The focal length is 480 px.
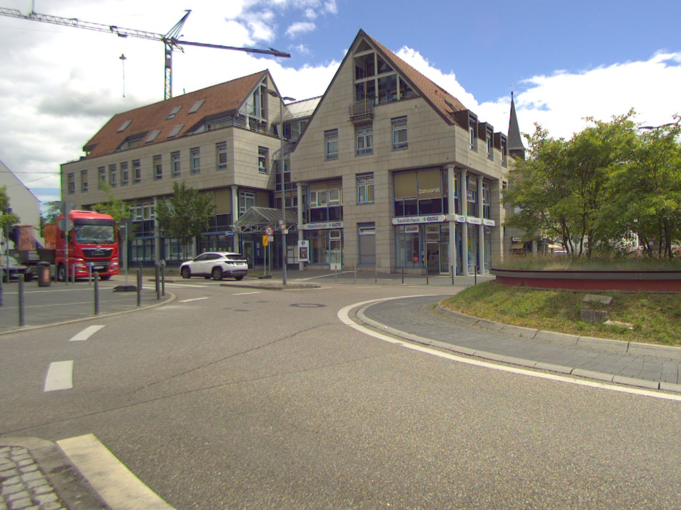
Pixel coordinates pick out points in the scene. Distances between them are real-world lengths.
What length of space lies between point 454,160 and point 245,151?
679 inches

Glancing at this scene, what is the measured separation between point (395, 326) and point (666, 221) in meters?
6.53

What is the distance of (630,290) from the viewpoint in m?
9.13

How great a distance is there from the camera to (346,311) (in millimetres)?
11807

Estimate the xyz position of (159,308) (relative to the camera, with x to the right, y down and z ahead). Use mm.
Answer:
(-4345, 1237, 11894)

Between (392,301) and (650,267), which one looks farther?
(392,301)

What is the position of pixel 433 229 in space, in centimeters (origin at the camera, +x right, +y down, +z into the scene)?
(649, -171, 3277)

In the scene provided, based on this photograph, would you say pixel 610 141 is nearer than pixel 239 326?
No

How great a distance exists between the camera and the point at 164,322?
9.56 metres

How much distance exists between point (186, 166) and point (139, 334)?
34.9 m

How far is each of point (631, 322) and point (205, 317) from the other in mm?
8317

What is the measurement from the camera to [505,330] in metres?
9.05

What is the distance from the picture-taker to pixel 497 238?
37579 mm

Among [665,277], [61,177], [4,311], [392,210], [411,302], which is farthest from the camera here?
[61,177]

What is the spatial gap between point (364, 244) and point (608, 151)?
78.8ft

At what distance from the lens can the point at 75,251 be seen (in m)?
26.8

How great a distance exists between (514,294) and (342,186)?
24852 millimetres

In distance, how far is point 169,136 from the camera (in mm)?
41846

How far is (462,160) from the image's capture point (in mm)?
31189

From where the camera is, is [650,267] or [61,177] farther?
[61,177]

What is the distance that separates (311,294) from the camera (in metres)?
16.3

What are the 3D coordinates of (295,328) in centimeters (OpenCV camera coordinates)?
(-83, 134, 907)

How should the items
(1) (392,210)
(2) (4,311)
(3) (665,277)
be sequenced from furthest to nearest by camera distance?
(1) (392,210) → (2) (4,311) → (3) (665,277)
